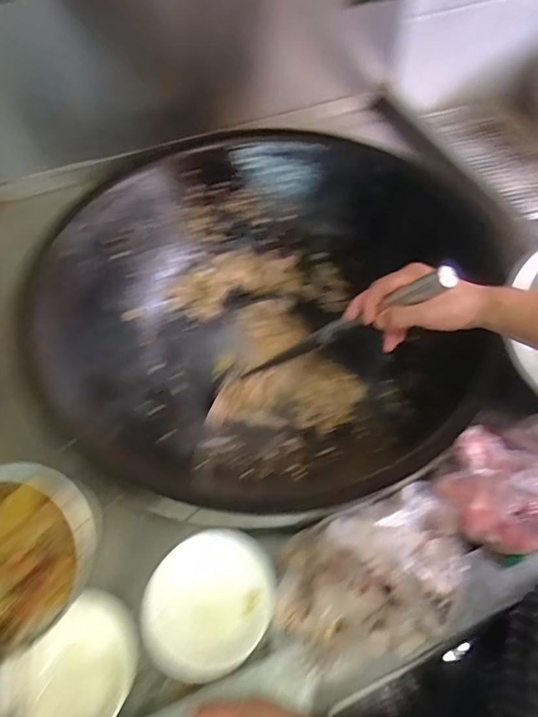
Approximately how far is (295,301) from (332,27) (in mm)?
887

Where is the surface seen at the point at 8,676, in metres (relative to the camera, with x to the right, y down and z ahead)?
(-0.279, 0.342, 0.512)

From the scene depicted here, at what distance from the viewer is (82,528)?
0.555 m

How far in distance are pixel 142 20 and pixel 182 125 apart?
24.3cm

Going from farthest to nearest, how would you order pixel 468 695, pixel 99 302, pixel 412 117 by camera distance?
1. pixel 412 117
2. pixel 99 302
3. pixel 468 695

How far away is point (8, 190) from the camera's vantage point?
104.1 cm

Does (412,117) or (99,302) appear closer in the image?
(99,302)

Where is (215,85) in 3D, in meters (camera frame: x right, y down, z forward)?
(-0.131, -0.671, 1.118)

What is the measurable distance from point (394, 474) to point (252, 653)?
0.270 meters

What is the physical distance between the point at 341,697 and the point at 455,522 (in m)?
0.239

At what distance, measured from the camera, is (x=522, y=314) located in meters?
0.453

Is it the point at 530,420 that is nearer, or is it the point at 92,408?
the point at 530,420

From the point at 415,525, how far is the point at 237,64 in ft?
3.536

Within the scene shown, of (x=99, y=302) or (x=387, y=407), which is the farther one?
(x=99, y=302)

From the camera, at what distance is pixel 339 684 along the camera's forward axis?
515mm

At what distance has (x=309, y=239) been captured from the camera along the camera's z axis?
1088 mm

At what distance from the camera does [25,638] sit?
0.529 meters

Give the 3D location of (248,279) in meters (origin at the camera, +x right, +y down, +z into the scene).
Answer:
(-0.048, -0.191, 1.093)

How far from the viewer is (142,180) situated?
0.971m

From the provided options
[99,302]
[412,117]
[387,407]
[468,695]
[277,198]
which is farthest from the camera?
[412,117]

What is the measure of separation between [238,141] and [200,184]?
127 millimetres

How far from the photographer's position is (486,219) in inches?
35.85

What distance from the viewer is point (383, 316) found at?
502mm
